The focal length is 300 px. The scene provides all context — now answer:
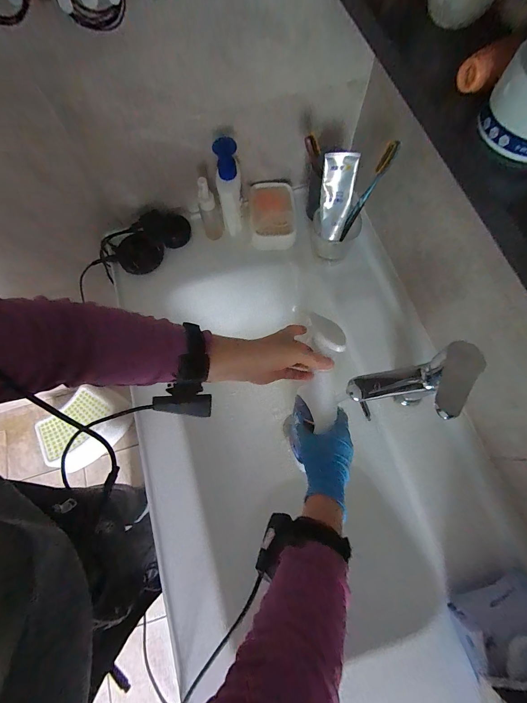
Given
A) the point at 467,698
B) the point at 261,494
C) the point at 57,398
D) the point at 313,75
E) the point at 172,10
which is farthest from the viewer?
the point at 57,398

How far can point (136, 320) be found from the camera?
33.2 cm

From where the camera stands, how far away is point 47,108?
1.329 feet

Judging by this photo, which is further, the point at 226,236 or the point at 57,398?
the point at 57,398

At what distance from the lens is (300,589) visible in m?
0.275

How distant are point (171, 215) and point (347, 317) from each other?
0.400 meters

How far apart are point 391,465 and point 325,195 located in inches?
18.51

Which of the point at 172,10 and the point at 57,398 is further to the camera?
the point at 57,398

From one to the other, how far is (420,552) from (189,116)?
29.01 inches

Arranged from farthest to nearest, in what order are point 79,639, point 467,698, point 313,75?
1. point 313,75
2. point 467,698
3. point 79,639

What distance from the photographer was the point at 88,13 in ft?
0.917

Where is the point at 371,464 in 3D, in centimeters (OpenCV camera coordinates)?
(18.9, 20.0, 52.9)

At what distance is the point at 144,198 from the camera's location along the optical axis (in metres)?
0.573

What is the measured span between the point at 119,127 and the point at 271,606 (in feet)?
2.063

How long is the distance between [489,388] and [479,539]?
20.9 centimetres

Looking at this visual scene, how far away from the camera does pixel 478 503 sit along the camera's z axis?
0.434 metres

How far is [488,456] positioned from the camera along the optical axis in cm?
43.8

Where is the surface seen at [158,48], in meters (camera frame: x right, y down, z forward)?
(-0.121, -0.347, 0.349)

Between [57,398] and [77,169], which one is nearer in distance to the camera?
[77,169]

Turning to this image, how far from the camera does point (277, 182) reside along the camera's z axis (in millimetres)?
609

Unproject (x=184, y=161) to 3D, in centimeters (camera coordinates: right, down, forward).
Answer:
(-13.7, -32.6, 52.3)

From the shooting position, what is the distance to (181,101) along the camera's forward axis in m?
0.431

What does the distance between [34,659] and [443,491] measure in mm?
508
